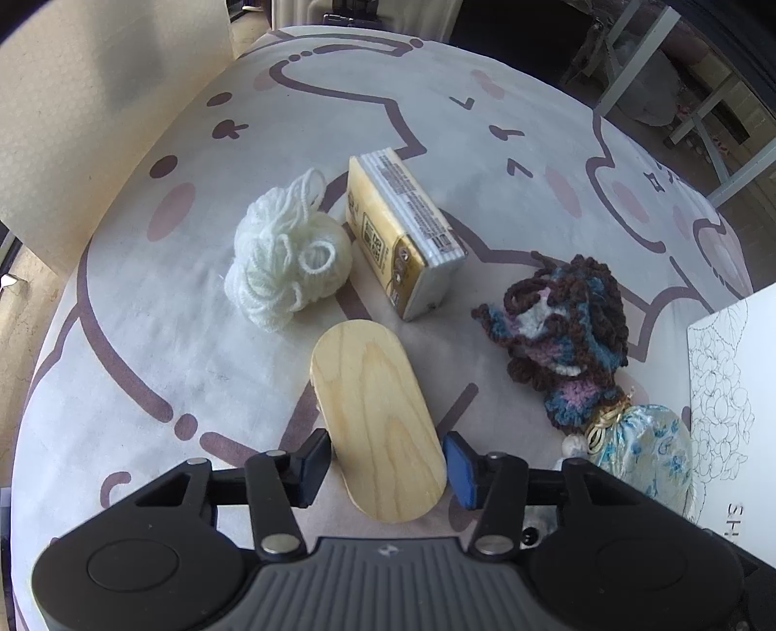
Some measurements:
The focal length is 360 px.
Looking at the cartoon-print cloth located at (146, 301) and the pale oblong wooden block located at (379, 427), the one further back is the cartoon-print cloth.
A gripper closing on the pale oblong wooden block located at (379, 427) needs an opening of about 0.041 metres.
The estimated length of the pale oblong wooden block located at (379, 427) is 0.088 metres.
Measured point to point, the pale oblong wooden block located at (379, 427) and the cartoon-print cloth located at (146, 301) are 0.151 metres apart.
